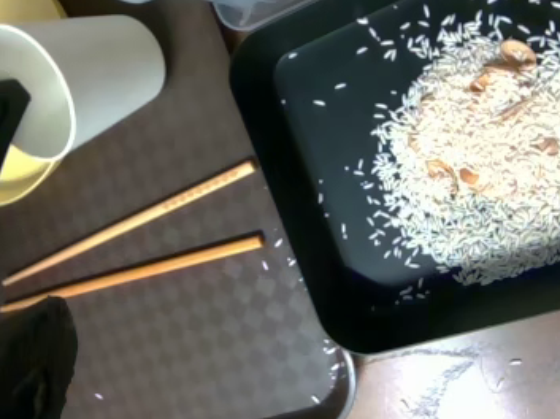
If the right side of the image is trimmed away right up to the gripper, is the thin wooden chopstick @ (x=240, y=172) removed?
No
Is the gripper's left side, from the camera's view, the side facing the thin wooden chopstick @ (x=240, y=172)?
Yes
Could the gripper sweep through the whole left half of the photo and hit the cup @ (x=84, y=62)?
Yes
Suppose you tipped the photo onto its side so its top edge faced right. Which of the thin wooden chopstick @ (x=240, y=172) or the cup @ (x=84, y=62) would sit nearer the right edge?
The cup
